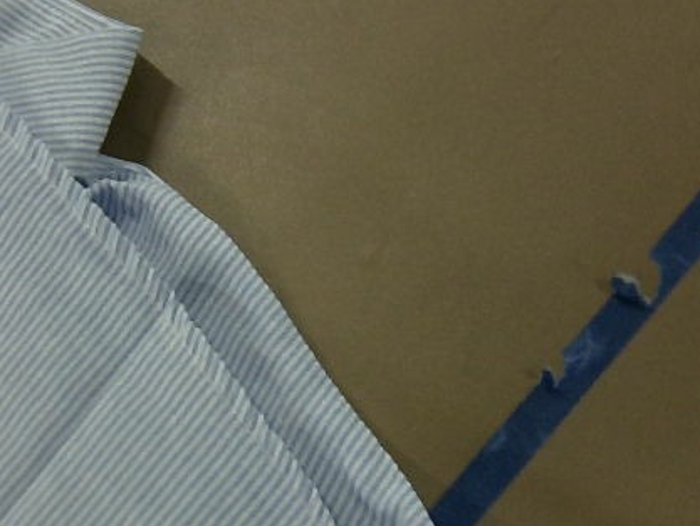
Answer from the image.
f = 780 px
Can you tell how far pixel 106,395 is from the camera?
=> 0.192 m
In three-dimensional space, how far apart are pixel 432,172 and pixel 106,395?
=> 0.104 m
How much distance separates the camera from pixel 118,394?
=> 0.191 m
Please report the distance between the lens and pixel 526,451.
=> 0.187 m
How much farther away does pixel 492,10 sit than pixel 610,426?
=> 0.039 m
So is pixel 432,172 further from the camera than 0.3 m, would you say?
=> nope
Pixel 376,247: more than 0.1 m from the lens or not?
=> yep
